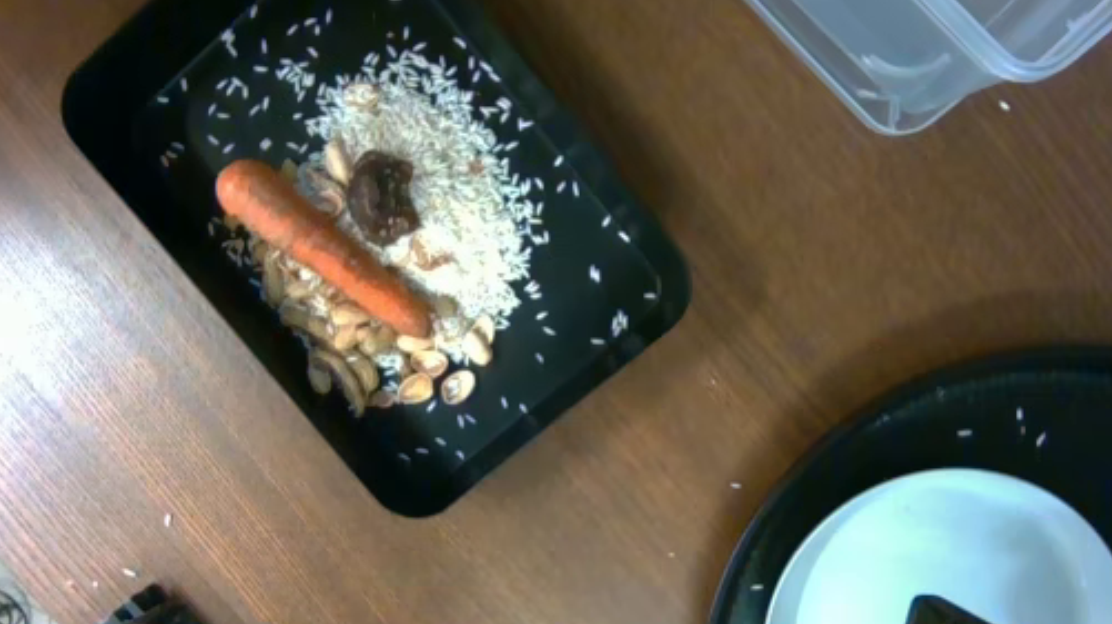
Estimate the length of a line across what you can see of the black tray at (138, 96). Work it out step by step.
Real span ~ 19.5 cm
Opposite edges: (227, 319), (526, 67)
Span in pixels = sqrt((526 - 227)**2 + (319 - 67)**2) = 391 px
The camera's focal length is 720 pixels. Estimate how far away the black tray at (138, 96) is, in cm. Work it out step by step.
Depth = focal length * real span / span in pixels = 720 * 19.5 / 391 = 35.9 cm
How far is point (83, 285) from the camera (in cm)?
38.2
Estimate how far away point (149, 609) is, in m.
0.399
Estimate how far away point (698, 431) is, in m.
0.381
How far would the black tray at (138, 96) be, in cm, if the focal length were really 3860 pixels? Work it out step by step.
Depth = focal length * real span / span in pixels = 3860 * 19.5 / 391 = 192.5 cm
